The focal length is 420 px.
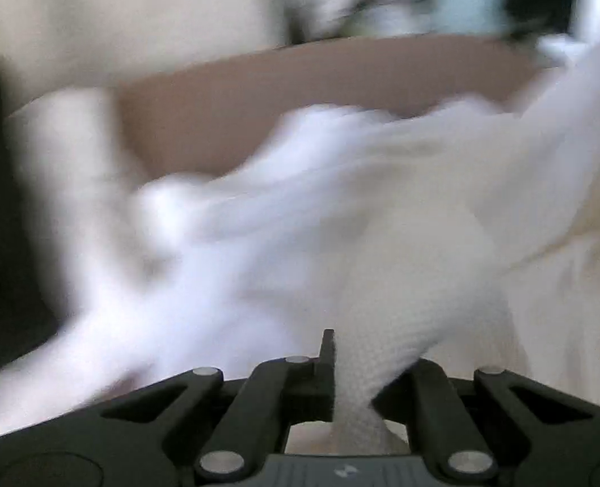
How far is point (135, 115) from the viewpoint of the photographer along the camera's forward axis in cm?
43.3

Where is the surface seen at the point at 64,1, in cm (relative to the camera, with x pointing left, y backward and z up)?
(34.5, -46.3, 34.4)

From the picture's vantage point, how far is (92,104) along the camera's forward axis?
0.359m

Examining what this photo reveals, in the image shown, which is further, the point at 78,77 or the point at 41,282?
the point at 78,77

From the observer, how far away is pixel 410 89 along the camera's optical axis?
52.9 centimetres

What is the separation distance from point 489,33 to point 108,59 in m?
1.004

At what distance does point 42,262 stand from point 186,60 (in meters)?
0.512

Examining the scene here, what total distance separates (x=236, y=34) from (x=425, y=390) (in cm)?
72.9

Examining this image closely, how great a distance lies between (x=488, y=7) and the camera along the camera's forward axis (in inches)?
38.18

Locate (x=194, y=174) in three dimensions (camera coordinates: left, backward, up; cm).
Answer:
(9.7, -37.9, 6.3)

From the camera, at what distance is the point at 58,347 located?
9.58 inches

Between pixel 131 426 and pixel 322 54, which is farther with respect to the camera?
pixel 322 54

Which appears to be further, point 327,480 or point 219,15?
point 219,15

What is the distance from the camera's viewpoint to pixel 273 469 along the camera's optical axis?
2.47 inches

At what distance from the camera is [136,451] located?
6.4 cm

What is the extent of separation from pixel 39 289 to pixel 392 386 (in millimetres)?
238

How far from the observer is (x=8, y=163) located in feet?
0.854

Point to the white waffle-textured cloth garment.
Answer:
(395,208)
